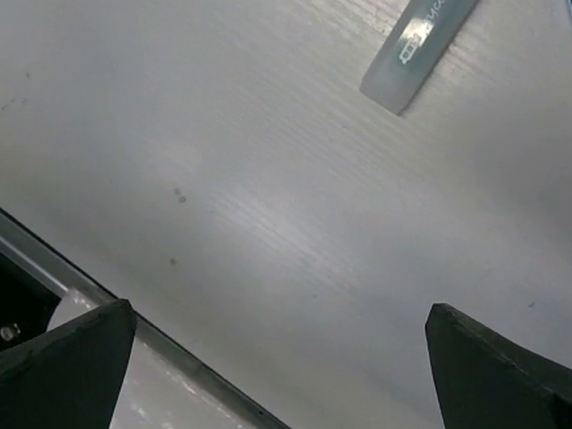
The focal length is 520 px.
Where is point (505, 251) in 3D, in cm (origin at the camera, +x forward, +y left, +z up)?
(24.1, -10.4, -1.7)

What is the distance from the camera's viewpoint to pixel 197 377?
12.30 inches

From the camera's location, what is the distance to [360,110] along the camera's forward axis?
25.1 cm

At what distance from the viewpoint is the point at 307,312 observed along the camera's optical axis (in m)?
0.282

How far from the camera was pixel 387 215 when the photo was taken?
0.257 meters

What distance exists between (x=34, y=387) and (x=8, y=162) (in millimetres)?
276

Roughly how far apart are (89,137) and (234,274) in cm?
11.7

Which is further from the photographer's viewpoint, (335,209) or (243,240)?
(243,240)

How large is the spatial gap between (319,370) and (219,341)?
2.47 inches

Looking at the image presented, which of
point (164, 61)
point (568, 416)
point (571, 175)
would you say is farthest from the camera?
point (164, 61)

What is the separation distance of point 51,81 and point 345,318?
217mm

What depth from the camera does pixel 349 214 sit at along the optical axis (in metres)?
0.263

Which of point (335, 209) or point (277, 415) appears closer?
point (335, 209)

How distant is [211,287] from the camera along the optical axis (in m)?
0.299

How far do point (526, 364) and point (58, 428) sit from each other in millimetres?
95

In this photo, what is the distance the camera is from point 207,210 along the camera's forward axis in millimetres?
290

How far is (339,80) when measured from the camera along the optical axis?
25.2 cm

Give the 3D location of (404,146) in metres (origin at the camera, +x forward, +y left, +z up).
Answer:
(0.247, -0.057, 0.032)

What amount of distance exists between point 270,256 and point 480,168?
117 mm

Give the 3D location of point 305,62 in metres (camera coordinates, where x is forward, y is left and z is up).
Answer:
(0.256, -0.009, 0.074)

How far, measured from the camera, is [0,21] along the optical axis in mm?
310

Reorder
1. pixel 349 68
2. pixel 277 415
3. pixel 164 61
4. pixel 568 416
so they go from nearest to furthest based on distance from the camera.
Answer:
1. pixel 568 416
2. pixel 349 68
3. pixel 164 61
4. pixel 277 415

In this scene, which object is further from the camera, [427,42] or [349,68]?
[349,68]
